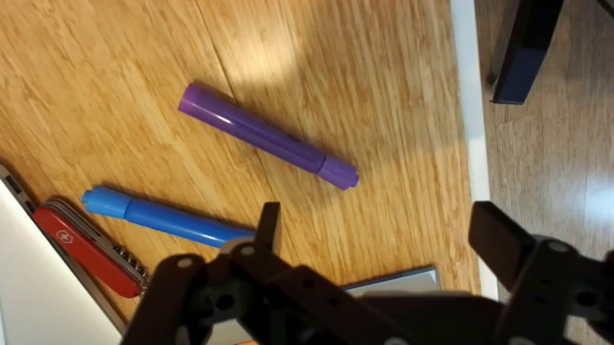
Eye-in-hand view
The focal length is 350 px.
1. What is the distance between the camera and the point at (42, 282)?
about 25.0 centimeters
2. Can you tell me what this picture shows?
A robot gripper is over a wooden table holding a purple marker, a blue marker, a red pocketknife and some partly visible silver or white items.
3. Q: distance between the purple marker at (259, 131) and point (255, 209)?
about 6.5 centimeters
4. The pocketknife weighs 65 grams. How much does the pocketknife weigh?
65 grams
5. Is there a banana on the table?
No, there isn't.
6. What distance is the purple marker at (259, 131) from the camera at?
about 22.1 centimeters
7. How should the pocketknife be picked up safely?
By its handle, keeping the blades folded.
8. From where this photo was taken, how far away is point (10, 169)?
about 23.3 centimeters
